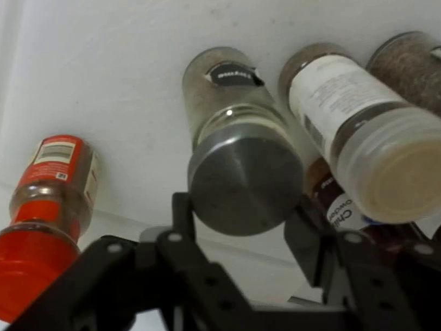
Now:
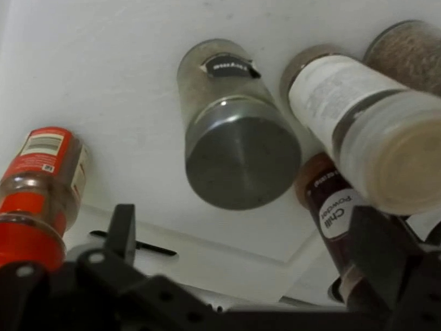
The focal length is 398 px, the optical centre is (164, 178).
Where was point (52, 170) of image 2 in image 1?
[66, 178]
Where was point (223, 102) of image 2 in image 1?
[228, 112]
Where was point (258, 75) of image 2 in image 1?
[261, 83]
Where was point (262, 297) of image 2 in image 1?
[271, 296]
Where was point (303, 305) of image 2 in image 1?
[309, 304]
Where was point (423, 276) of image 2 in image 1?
on the gripper
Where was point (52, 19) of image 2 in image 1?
[62, 31]
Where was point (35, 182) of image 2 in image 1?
[49, 190]
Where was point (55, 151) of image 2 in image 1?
[67, 159]
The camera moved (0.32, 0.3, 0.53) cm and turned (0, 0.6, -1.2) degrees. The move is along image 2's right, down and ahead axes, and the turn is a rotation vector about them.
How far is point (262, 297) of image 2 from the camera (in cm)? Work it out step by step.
Match in image 1: (271, 296)
Lens distortion: small
Corrected for the turn = (271, 296) rotated by (0, -0.6, 1.2) degrees = (264, 298)
Disparity in x = 264 − 262 = 2 px, too small to triangulate
Depth by eye ≈ 35.2 cm
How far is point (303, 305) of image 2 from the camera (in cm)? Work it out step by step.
Match in image 1: (309, 304)
Lens distortion: small
Corrected for the turn = (309, 304) rotated by (0, -0.6, 1.2) degrees = (302, 306)
Disparity in x = 302 − 303 = -1 px, too small to triangulate
Depth by eye ≈ 37.4 cm
